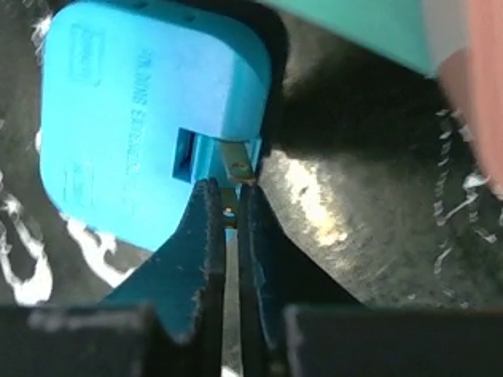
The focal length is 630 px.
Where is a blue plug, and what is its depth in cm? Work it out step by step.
Position in the image: (158, 83)
Opposite edges: (44, 92), (258, 152)
Span in pixels = √((258 − 44)² + (152 − 92)²) = 222 px
Real span ≈ 5.7 cm
Distance from the camera = focal length × real span ÷ span in pixels = 630 × 5.7 ÷ 222 = 16.2 cm
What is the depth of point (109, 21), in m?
0.147
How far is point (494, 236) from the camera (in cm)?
15.3
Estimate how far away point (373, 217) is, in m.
0.162
